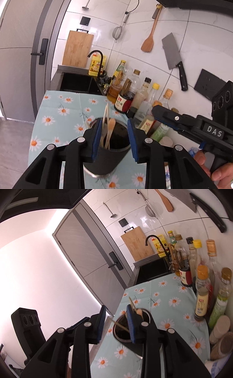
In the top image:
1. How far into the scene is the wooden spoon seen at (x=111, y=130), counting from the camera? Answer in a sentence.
From where the picture was taken, the wooden spoon seen at (x=111, y=130) is about 25.1 cm away.
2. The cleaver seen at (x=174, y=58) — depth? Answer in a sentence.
As far as I can tell, the cleaver seen at (x=174, y=58) is 38.2 cm from the camera.
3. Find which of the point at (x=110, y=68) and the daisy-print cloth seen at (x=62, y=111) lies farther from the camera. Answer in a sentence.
Ranking the point at (x=110, y=68) and the daisy-print cloth seen at (x=62, y=111) by depth, the farther comes out as the point at (x=110, y=68).
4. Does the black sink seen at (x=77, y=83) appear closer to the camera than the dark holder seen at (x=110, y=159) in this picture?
No.
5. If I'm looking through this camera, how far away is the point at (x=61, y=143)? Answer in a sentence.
The scene depth at the point at (x=61, y=143) is 28.8 cm.
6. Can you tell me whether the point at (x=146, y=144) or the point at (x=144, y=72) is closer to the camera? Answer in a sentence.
Weighing the point at (x=146, y=144) against the point at (x=144, y=72) for camera distance, the nearer is the point at (x=146, y=144).
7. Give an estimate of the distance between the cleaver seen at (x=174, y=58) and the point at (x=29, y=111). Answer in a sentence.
The cleaver seen at (x=174, y=58) and the point at (x=29, y=111) sit about 160.6 cm from each other.
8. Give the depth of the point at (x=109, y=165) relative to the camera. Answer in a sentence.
The distance from the camera to the point at (x=109, y=165) comes out to 19.8 cm.
